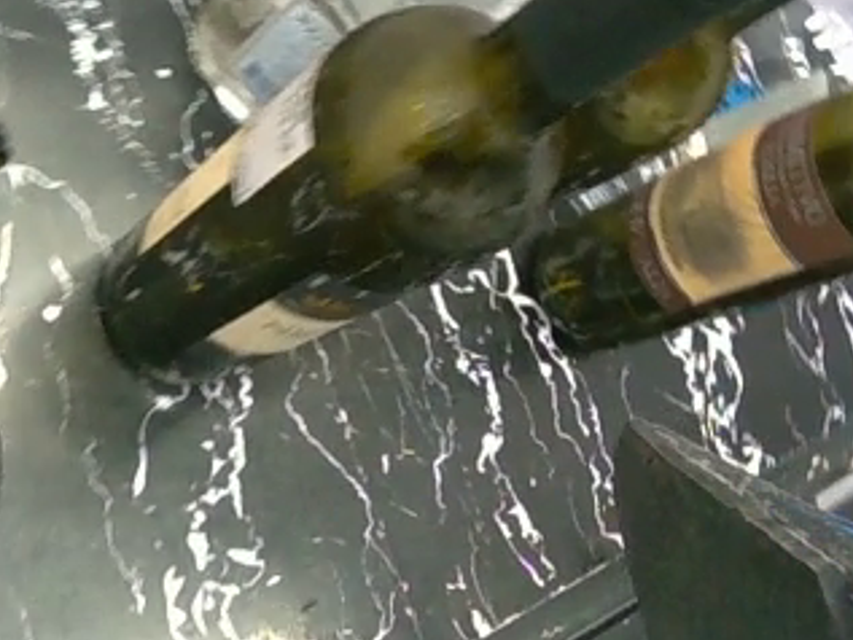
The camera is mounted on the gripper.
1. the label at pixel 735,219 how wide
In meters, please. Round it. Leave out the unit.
0.06
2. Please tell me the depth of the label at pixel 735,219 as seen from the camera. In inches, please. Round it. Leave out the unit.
17
